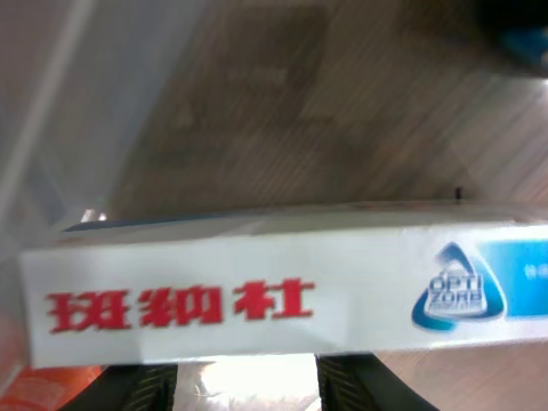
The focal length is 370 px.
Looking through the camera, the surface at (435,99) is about 0.11m away.
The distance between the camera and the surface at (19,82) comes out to 0.10m.
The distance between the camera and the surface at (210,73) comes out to 0.10m.
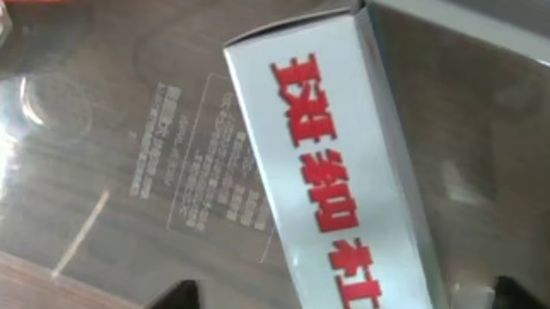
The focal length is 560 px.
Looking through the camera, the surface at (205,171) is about 0.16m away.
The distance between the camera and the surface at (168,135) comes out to 0.16m.
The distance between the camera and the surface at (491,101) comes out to 0.14m.
